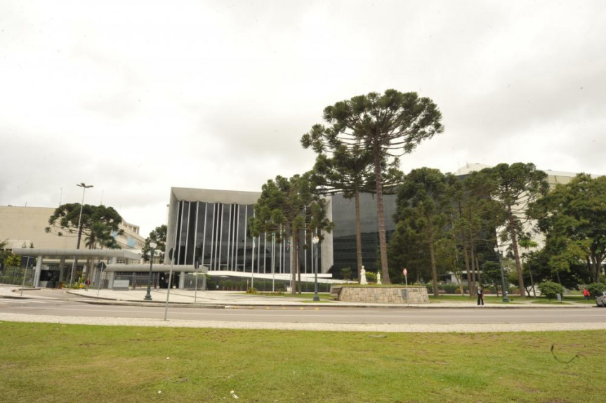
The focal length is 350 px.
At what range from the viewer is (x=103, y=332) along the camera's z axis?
362 inches

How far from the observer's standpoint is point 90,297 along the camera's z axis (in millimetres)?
26047

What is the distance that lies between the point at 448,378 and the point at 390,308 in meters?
18.7

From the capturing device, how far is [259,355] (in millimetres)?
6605

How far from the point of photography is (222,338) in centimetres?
858

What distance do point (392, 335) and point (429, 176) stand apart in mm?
32521

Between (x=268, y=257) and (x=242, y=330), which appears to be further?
(x=268, y=257)

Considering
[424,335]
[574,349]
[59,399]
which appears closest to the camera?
[59,399]

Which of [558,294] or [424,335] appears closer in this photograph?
[424,335]

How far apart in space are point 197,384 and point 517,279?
2274 inches

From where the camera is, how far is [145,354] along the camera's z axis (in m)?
6.60

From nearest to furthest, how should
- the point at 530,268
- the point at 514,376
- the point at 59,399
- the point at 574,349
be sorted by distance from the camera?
the point at 59,399 < the point at 514,376 < the point at 574,349 < the point at 530,268

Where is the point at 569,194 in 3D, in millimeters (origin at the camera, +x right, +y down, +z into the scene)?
(34752, -871, 45562)

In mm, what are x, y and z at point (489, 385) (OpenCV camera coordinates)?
(2595, 2561, 4848)

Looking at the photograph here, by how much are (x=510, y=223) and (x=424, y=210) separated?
43.3 feet

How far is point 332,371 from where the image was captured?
5.48 meters

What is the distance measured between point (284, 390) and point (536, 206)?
46.4 meters

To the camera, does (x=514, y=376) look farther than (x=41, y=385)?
Yes

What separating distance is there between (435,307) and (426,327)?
1254 centimetres

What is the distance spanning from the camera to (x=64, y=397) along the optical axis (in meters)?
4.04

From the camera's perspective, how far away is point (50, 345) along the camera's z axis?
7.20 metres

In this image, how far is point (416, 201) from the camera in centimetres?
3984

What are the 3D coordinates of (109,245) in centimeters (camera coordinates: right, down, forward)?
(-3660, 832, 6612)
